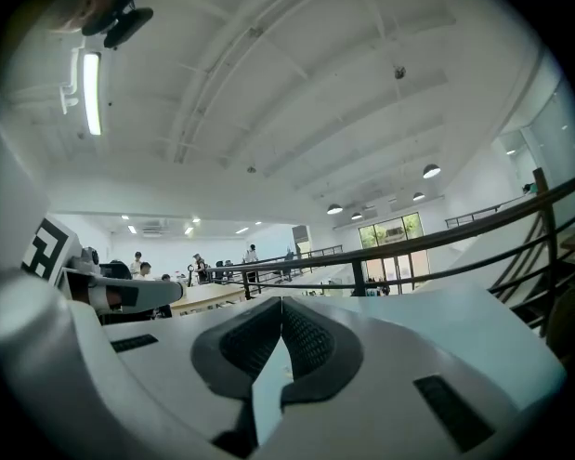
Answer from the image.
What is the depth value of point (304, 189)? 5.54 metres.
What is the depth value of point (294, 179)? 5.02 metres.
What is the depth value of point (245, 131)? 2.61 metres.
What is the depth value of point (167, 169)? 2.48 metres.
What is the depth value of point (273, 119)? 2.33 metres.
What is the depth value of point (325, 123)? 2.76 metres.
